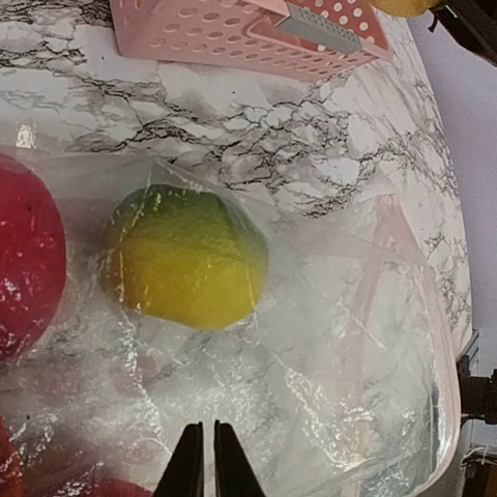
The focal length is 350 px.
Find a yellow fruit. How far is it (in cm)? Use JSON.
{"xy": [186, 261], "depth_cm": 12.1}
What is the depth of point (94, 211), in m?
0.17
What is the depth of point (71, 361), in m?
0.15
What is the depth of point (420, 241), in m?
0.39
